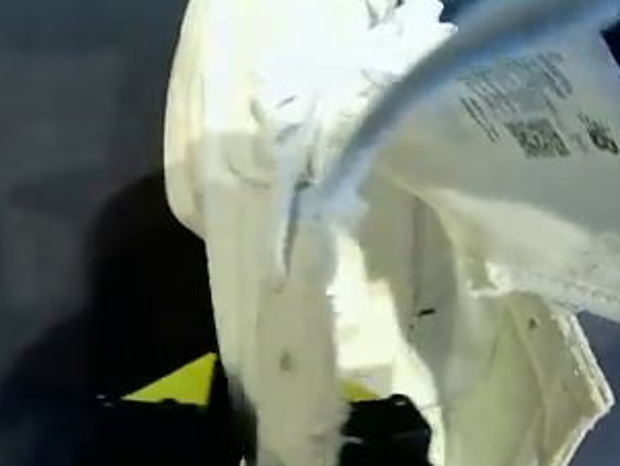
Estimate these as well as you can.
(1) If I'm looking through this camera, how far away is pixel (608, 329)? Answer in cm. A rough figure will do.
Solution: 22 cm.
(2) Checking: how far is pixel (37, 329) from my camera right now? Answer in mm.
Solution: 144 mm.
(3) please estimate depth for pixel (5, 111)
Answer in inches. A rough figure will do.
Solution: 6 in.
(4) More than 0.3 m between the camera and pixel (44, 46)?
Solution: No.
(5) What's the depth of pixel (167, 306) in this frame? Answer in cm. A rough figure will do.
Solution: 16 cm.
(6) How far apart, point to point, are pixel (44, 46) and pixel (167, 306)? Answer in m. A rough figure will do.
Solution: 0.13 m.
